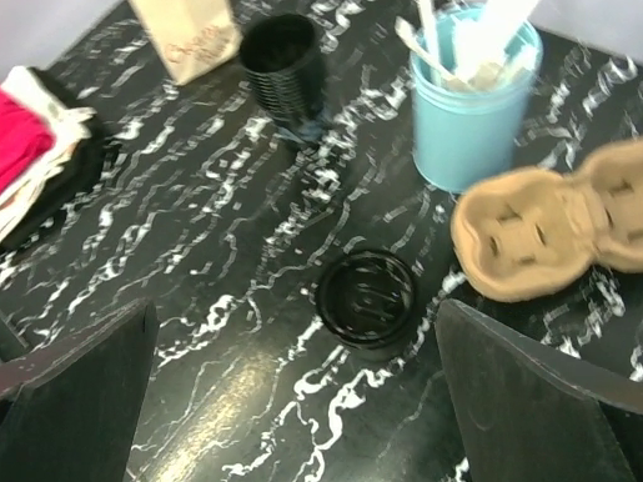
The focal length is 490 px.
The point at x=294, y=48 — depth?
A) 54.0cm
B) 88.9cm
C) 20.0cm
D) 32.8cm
A) 54.0cm
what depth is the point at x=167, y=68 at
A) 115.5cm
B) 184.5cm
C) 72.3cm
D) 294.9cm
C) 72.3cm
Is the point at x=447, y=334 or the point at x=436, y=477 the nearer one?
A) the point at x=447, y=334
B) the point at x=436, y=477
A) the point at x=447, y=334
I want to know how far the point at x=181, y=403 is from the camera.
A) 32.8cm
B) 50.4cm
B) 50.4cm
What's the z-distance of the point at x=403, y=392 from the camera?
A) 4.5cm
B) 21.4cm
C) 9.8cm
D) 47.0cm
D) 47.0cm
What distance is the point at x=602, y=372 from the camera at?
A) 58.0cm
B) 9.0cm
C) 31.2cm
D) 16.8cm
B) 9.0cm
